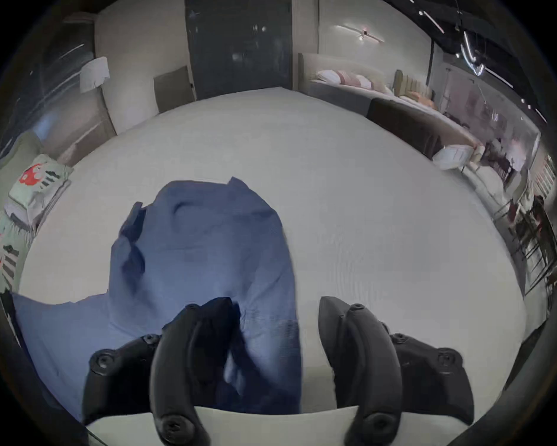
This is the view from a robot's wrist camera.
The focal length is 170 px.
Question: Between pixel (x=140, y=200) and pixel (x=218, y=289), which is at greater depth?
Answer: pixel (x=140, y=200)

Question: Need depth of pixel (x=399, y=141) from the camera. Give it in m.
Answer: about 0.327 metres

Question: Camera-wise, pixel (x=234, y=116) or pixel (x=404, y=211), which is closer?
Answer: pixel (x=404, y=211)

